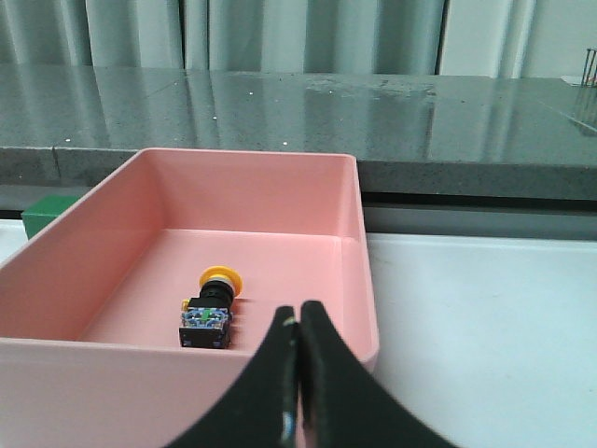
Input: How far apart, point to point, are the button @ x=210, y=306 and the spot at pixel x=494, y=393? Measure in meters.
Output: 0.216
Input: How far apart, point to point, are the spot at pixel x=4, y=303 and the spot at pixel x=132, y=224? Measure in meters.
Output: 0.186
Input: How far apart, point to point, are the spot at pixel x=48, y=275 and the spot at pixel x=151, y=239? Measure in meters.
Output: 0.185
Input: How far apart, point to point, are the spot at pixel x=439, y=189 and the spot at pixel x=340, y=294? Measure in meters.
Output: 0.176
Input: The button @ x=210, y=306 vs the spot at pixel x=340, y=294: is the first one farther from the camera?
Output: no
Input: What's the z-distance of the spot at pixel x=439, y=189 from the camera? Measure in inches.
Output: 20.3
